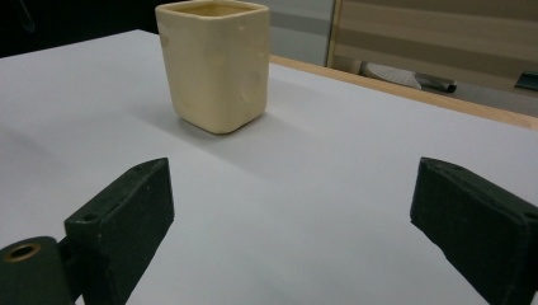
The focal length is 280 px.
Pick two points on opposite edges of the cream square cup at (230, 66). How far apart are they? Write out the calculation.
Physical span ≈ 9.7 cm
Endpoints: (165, 66), (268, 66)
Apparent span = 268 − 165 = 103 px
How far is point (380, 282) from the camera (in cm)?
15.7
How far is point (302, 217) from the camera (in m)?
0.19
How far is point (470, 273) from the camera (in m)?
0.07
